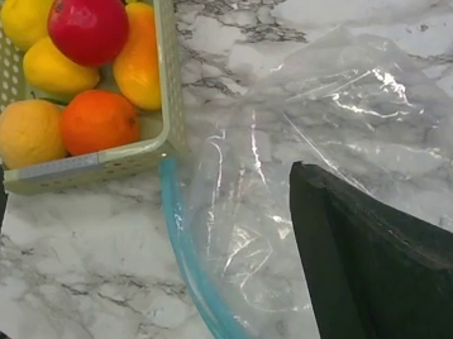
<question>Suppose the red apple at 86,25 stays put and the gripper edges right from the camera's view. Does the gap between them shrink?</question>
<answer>no</answer>
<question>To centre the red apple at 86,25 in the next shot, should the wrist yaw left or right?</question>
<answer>left</answer>
